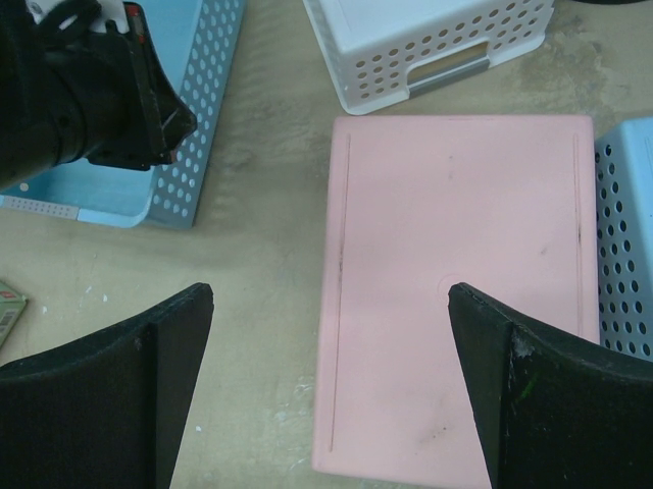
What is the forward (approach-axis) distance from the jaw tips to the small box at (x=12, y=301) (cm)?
13.2
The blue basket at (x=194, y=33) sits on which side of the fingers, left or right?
left
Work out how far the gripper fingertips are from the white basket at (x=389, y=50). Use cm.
26.1
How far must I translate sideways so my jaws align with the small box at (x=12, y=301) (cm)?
32.6 to the left
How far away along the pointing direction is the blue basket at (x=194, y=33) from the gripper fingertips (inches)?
11.7
